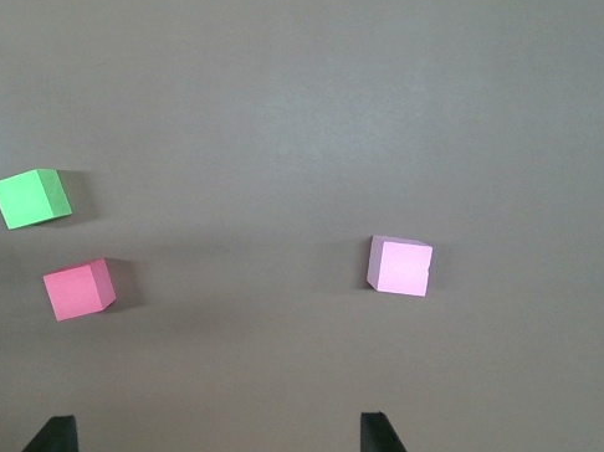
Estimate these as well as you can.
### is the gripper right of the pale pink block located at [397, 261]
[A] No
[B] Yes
A

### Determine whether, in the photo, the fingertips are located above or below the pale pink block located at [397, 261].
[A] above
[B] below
B

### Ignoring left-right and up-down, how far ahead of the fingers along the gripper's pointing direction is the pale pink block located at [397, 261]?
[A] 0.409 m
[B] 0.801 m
A

